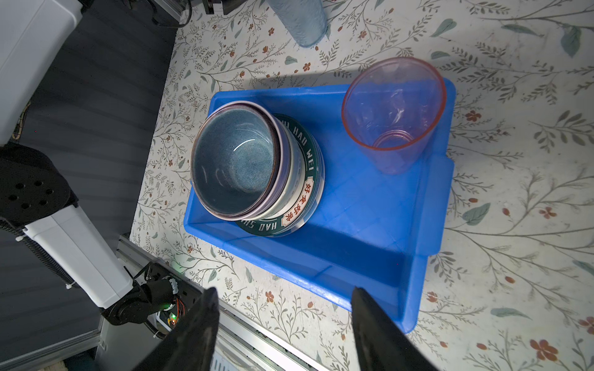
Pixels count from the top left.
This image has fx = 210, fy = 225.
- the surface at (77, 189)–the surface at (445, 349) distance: 0.84 m.
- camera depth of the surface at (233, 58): 0.52 m.
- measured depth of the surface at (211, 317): 0.09 m.
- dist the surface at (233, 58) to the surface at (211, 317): 0.56 m.
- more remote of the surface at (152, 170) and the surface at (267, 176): The surface at (152, 170).
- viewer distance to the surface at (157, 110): 0.71 m.
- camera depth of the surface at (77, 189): 0.57 m.
